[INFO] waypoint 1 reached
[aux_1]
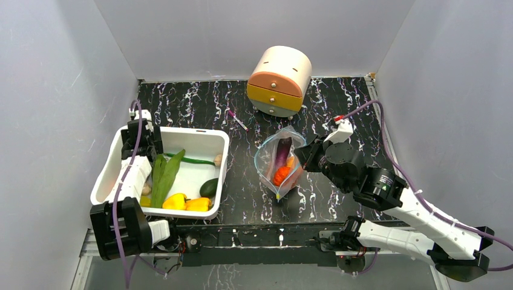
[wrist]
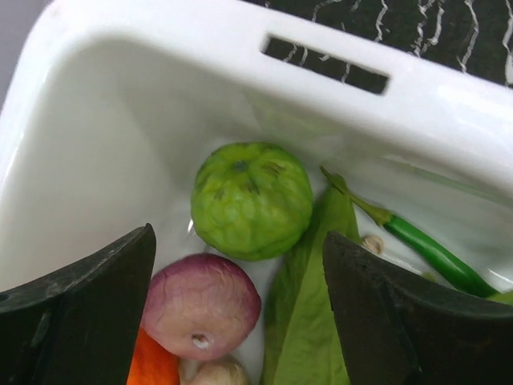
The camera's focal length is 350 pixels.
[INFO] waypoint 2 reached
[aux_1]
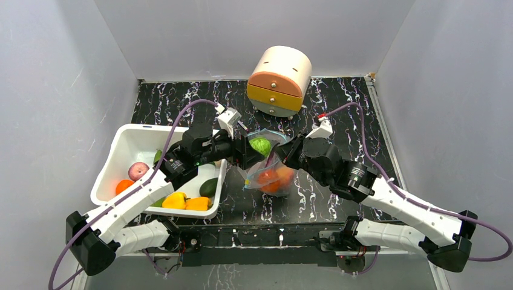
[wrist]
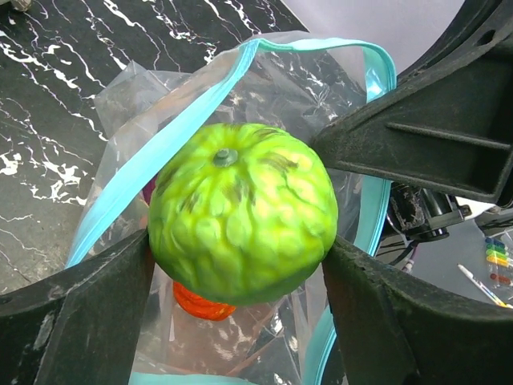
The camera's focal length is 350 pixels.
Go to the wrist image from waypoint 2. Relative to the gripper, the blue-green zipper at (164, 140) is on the left.
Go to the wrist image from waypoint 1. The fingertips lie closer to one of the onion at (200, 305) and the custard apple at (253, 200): the custard apple.
